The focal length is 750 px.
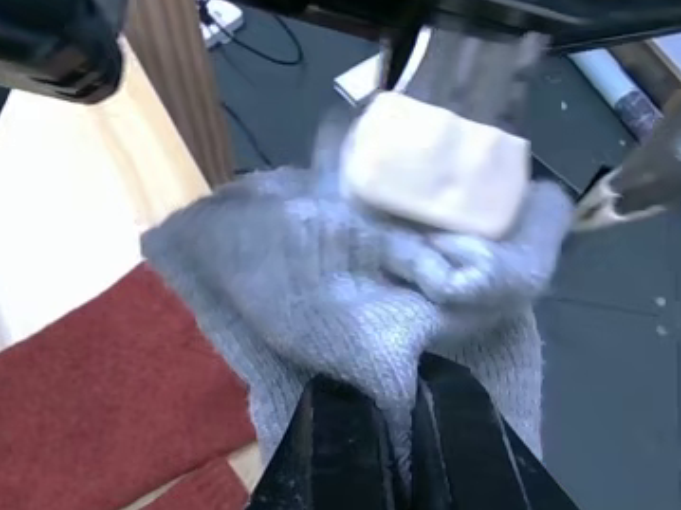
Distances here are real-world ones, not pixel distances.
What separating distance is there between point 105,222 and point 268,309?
25.3 centimetres

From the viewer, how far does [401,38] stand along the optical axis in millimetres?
91

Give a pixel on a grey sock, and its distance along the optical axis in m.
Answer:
(357, 304), 0.086 m

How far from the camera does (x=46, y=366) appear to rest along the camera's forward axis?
282 mm

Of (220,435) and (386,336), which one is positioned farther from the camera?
(220,435)

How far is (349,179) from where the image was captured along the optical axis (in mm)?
86

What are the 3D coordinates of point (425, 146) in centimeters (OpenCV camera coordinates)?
(1.0, -1.2, 8.6)

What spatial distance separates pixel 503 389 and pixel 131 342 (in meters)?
0.21

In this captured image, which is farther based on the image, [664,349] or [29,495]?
[664,349]

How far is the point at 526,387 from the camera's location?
10.9 centimetres

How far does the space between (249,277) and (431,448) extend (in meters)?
0.03

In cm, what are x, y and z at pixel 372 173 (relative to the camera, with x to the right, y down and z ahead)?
(0.4, -0.9, 8.6)

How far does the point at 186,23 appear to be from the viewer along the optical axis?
406 millimetres

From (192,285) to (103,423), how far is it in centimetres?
18.9

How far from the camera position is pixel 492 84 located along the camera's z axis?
89 mm

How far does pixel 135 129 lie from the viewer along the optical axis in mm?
351

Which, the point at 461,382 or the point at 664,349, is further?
the point at 664,349

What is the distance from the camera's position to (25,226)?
0.33 m
